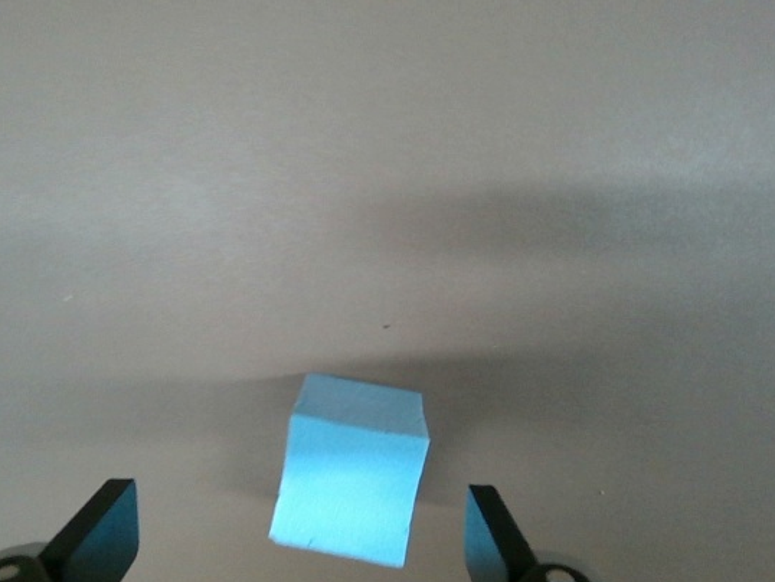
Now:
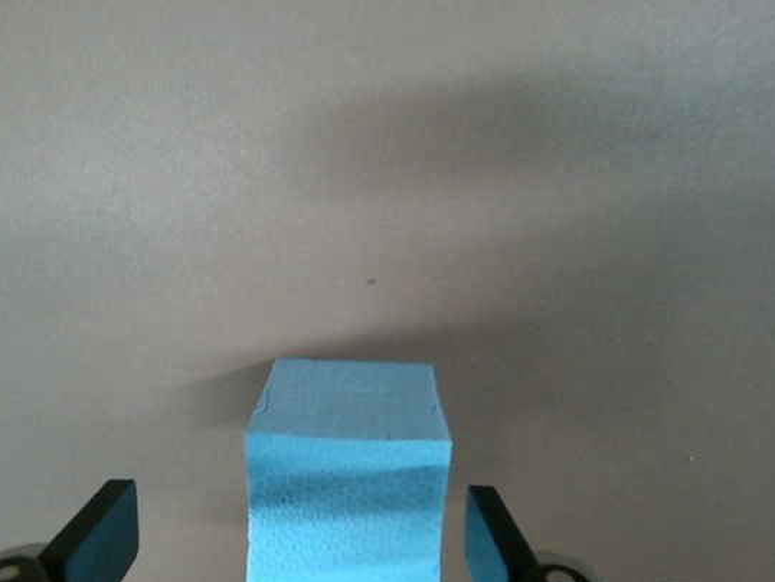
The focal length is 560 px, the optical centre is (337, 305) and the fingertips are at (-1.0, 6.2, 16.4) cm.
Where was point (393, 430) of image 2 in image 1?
[391, 427]
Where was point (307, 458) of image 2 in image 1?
[331, 437]
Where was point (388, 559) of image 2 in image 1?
[374, 518]
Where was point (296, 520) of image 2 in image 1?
[314, 481]
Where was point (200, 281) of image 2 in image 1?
[247, 310]
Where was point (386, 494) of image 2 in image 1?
[380, 470]
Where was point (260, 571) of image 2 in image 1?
[283, 516]
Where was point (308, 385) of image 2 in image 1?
[333, 392]
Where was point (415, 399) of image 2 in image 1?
[408, 411]
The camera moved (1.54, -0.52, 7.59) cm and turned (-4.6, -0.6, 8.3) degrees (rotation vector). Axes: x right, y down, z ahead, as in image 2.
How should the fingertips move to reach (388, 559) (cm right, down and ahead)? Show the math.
In image 1: (374, 518)
Lens distortion: small
Corrected for the turn = (374, 518) rotated by (4.6, 0.6, -8.3) degrees = (405, 461)
Parallax in y = 461 - 559 = -98 px
Pixels from centre = 461 - 305 = 156 px
Depth = (focal length * move down - pixels from centre * move ahead) / parallax = (560 * (-0.52) - 156 * 7.59) / (-98) = (-291.2 - 1184.04) / (-98) = -1475.24 / (-98) = 15.1 cm
Right of the camera = (x - centre x) * depth / focal length = (388 - 337) * 15.1 / 560 = 1.4 cm
Down from the camera = (y - centre y) * depth / focal length = (559 - 305) * 15.1 / 560 = 6.8 cm
Offset = (right, down, depth) - fingertips = (1.4, 6.8, 15.1) - (-1.0, 6.2, 16.4) = (2.4, 0.6, -1.3) cm
Is that point where the fingertips would close? maybe
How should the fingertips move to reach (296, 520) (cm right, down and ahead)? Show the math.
In image 1: (314, 481)
Lens distortion: small
Corrected for the turn = (314, 481) rotated by (4.6, 0.6, -8.3) degrees = (342, 434)
Parallax in y = 434 - 520 = -86 px
Pixels from centre = 434 - 305 = 129 px
Depth = (focal length * move down - pixels from centre * move ahead) / parallax = (560 * (-0.52) - 129 * 7.59) / (-86) = (-291.2 - 979.11) / (-86) = -1270.31 / (-86) = 14.8 cm
Right of the camera = (x - centre x) * depth / focal length = (296 - 337) * 14.8 / 560 = -1.1 cm
Down from the camera = (y - centre y) * depth / focal length = (520 - 305) * 14.8 / 560 = 5.7 cm
Offset = (right, down, depth) - fingertips = (-1.1, 5.7, 14.8) - (-1.0, 6.2, 16.4) = (-0.1, -0.5, -1.6) cm
Is that point where the fingertips would close? yes
